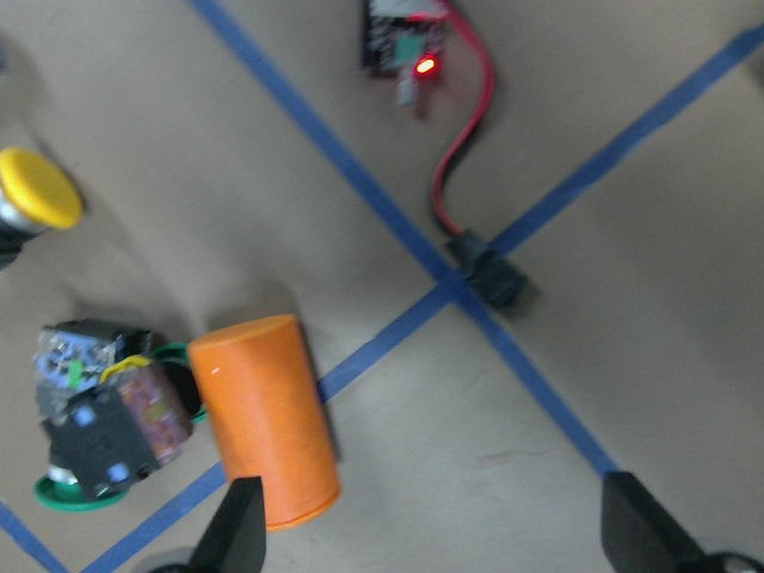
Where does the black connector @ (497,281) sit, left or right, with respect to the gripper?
right
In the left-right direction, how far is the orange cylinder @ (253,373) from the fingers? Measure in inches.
2.6 in to the left
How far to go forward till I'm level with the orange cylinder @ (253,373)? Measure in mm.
about 63 mm
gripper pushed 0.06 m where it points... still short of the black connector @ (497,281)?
yes
